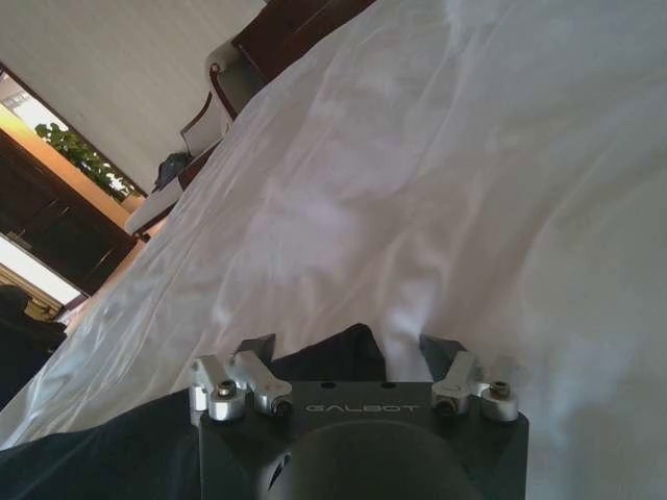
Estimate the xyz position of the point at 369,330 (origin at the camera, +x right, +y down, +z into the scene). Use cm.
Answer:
(2.3, 4.4, 23.6)

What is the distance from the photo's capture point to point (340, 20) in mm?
2605

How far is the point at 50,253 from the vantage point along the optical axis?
4.249 m

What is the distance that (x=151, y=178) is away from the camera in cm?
426.5

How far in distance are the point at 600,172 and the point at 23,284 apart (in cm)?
537.7

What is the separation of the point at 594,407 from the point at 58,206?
5.301m

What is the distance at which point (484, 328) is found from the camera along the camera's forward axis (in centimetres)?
19.0

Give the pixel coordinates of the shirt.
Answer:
(334, 352)

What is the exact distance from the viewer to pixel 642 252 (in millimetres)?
162

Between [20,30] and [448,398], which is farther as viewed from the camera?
[20,30]

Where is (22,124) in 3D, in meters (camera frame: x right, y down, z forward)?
(-3.325, -1.408, 4.386)

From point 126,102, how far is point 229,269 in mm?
4017

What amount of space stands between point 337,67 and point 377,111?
0.406 m

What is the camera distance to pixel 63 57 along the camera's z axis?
357.5 centimetres

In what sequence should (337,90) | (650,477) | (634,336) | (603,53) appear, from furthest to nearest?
(337,90)
(603,53)
(634,336)
(650,477)

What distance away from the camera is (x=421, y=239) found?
0.895 ft

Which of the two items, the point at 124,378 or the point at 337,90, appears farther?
the point at 337,90

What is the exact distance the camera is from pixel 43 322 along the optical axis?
3.182 meters
